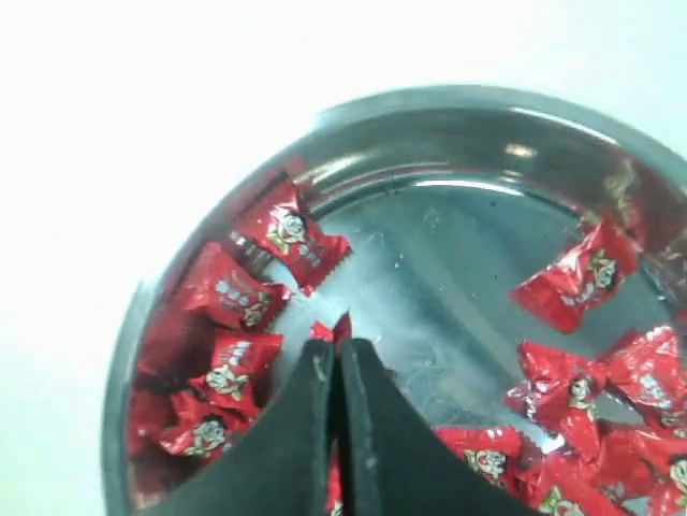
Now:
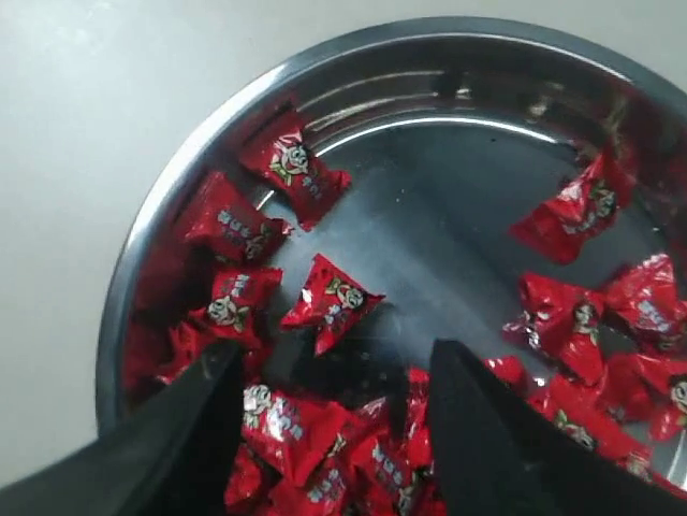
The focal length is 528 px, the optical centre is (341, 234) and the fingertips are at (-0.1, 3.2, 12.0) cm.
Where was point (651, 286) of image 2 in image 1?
[653, 359]
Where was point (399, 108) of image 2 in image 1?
[397, 171]
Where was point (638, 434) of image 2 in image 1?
[636, 512]
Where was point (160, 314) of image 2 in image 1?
[162, 380]
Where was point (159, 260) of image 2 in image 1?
[161, 328]
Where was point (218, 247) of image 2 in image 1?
[216, 316]
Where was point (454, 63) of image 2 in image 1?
[451, 129]
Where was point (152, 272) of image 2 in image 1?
[156, 339]
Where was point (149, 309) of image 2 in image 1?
[153, 374]
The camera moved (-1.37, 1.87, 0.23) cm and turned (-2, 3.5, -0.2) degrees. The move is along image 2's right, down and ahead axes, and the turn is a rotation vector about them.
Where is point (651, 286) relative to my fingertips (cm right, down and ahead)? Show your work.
In image 1: (653, 359)
Lens distortion: small
Without the rotation = (653, 359) rotated by (2, -3.5, 0.2) degrees = (608, 337)
Disparity in y = 337 - 286 = 51 px
Pixels from centre = 337 - 234 = 103 px
Depth = (focal length · move down - pixels from centre · move ahead) / disparity = (528 · 1.87 - 103 · 0.23) / 51 = (987.36 - 23.69) / 51 = 963.67 / 51 = 18.9 cm
Right of the camera ≈ 10.9 cm
Down from the camera ≈ 1.8 cm
Offset = (right, down, depth) - fingertips = (10.9, 1.8, 18.9) - (-0.1, 3.2, 12.0) = (11.0, -1.4, 6.9) cm
Would closing now pinch that exact spot? no
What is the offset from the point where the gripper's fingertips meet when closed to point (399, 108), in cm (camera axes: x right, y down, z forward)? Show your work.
In image 1: (397, 171)
Lens distortion: small
Without the rotation = (397, 171) rotated by (2, -3.5, 0.2) degrees = (365, 153)
Disparity in y = 153 - 108 = 45 px
Pixels from centre = 153 - 234 = -81 px
Depth = (focal length · move down - pixels from centre · move ahead) / disparity = (528 · 1.87 - (-81) · 0.23) / 45 = (987.36 - (-18.63)) / 45 = 1005.99 / 45 = 22.4 cm
Right of the camera = (x - centre x) · depth / focal length = (399 - 341) · 22.4 / 528 = 2.5 cm
Down from the camera = (y - centre y) · depth / focal length = (108 - 234) · 22.4 / 528 = -5.3 cm
Offset = (right, down, depth) - fingertips = (2.5, -5.3, 22.4) - (-0.1, 3.2, 12.0) = (2.6, -8.5, 10.4) cm
Would closing now pinch that exact spot? no
